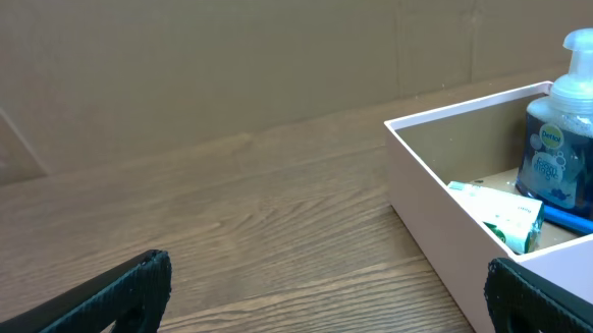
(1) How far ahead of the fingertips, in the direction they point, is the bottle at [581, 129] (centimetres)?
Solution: 17.8 cm.
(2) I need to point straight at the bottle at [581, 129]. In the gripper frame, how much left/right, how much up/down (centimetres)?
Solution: Right 20.8 cm, then down 2.9 cm.
